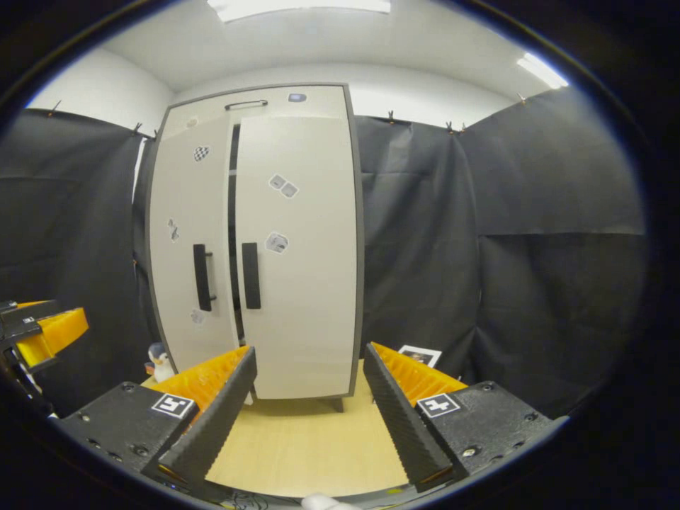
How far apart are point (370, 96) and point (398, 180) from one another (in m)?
0.666

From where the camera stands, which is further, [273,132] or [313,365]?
[313,365]

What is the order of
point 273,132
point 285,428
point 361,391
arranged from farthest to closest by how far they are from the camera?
point 361,391, point 285,428, point 273,132

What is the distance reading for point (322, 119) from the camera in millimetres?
425

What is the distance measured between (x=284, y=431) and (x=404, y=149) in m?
1.448

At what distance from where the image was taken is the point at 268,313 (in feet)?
1.393

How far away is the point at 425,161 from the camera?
41.72 inches

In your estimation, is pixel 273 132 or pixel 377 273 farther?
pixel 377 273

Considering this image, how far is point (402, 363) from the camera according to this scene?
116 millimetres

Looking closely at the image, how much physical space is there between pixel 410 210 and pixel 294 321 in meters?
0.872

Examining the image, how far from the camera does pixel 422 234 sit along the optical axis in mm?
1080

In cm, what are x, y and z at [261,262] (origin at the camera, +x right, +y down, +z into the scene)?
(-14.7, 1.6, 40.8)

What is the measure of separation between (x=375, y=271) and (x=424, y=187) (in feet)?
1.834

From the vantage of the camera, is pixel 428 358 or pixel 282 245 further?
pixel 428 358

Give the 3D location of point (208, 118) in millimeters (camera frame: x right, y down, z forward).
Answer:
(-321, -412, 411)

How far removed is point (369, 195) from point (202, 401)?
1075 mm

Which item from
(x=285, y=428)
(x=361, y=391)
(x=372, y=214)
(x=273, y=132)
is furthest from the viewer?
(x=372, y=214)

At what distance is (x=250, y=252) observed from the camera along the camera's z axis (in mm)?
396

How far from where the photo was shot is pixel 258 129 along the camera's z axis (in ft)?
1.267

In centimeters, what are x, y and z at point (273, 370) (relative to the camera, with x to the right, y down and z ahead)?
(-14.5, 30.5, 44.8)

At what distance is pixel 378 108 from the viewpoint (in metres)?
1.049

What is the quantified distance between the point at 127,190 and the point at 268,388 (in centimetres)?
116.7

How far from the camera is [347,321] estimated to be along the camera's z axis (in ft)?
1.614
